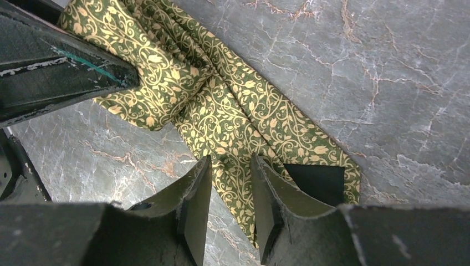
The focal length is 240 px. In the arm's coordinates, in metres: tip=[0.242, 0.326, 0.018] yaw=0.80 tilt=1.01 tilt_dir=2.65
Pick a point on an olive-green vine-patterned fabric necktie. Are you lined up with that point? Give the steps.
Olive-green vine-patterned fabric necktie: at (203, 91)
Where the gripper would land if lowered vertically: (234, 160)
Offset right in the picture ≈ -0.023 m
Offset up in the picture ≈ 0.046 m
Picture right, in the arm's axes = (cos(yaw), sin(yaw)) = (cos(0.80), sin(0.80)) = (0.697, 0.717)
Picture up, in the arm's axes = (-sin(yaw), cos(yaw)) = (-0.717, 0.697)
Move = offset right * picture right + offset up * picture up = -0.023 * (0.697, 0.717) + 0.046 * (-0.717, 0.697) = (-0.049, 0.016) m
Goal = tip + move = (0.242, 0.326) + (-0.049, 0.016) = (0.193, 0.342) m
Distance to move = sqrt((-0.049)^2 + 0.016^2) = 0.052 m
Lined up (within 0.02 m)? 0.052 >= 0.02, so no
